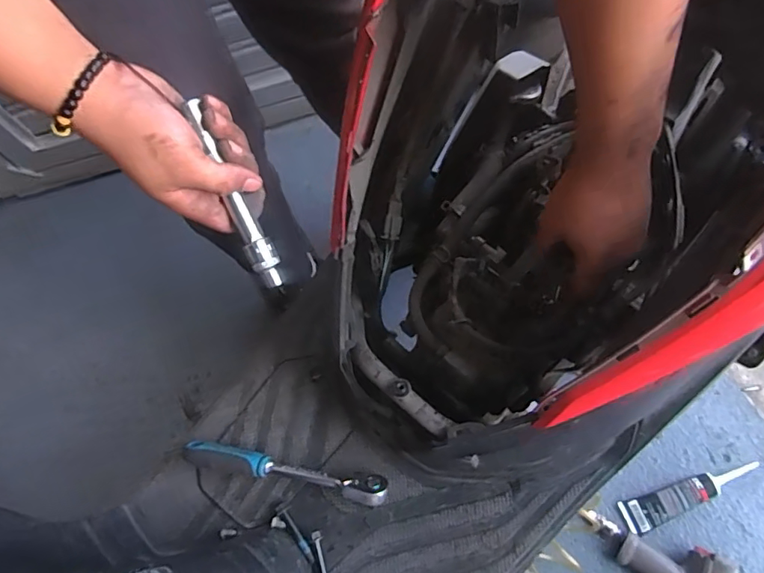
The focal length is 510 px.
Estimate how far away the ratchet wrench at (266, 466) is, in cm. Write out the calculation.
Edge pixels: (183, 453), (387, 494)
Real span parallel to the image plane ~ 23.5 cm
Span in pixels = sqrt((387 - 183)**2 + (494 - 453)**2) = 208 px
Distance from the camera = focal length * real span / span in pixels = 510 * 23.5 / 208 = 57.6 cm
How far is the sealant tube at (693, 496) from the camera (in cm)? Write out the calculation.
Edge pixels: (621, 515), (760, 464)
Real span parallel to the image plane ~ 24.8 cm
Span in pixels = sqrt((760 - 621)**2 + (515 - 464)**2) = 148 px
Distance from the camera = focal length * real span / span in pixels = 510 * 24.8 / 148 = 85.5 cm
